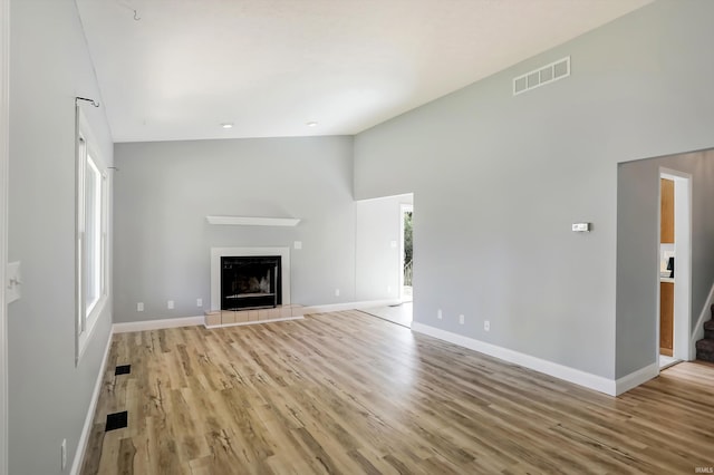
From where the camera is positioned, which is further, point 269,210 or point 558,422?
point 269,210

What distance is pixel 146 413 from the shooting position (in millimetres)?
3172

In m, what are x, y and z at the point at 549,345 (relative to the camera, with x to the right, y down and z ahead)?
(1.93, 1.08, 4.06)

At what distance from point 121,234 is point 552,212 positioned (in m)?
5.57

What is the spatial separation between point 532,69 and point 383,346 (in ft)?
11.7

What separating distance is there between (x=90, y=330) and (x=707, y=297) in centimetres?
637

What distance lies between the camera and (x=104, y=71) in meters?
3.29

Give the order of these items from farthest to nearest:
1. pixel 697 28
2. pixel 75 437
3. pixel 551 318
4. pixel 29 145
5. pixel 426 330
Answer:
pixel 426 330
pixel 551 318
pixel 697 28
pixel 75 437
pixel 29 145

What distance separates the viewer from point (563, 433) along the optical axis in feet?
9.37

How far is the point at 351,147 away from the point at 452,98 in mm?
2630

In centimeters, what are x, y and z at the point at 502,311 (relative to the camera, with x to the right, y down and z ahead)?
(163, 83, 454)

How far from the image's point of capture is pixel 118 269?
225 inches

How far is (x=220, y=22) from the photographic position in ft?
8.98

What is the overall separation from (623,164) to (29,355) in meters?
4.19

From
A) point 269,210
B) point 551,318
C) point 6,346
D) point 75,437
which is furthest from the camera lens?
point 269,210

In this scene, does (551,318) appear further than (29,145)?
Yes

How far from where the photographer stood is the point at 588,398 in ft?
11.4

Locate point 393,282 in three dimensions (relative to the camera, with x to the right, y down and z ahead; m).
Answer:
(0.73, 0.90, 8.09)

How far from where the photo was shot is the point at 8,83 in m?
1.16

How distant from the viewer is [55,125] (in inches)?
75.1

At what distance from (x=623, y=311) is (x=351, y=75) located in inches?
134

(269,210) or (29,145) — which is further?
(269,210)

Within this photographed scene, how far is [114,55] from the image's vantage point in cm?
301
